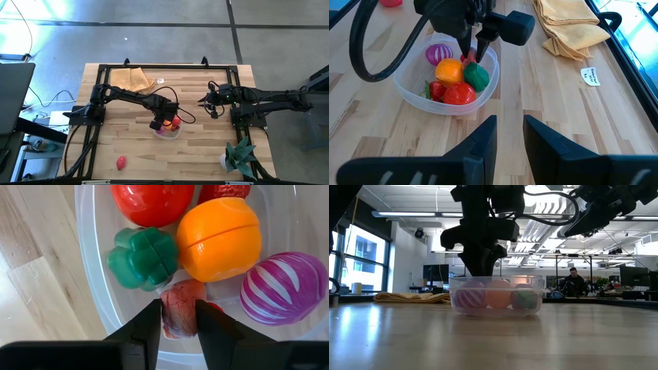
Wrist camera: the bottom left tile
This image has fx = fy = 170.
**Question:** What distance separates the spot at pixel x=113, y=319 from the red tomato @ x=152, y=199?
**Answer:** 11.9 centimetres

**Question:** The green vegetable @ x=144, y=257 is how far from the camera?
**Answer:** 9.2 centimetres

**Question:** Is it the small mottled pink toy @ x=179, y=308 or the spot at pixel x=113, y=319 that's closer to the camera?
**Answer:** the small mottled pink toy @ x=179, y=308

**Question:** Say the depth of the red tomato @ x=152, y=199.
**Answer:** 9.3 centimetres

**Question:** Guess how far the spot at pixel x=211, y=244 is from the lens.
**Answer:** 9.4 centimetres

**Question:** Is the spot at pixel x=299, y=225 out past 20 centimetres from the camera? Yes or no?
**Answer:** no

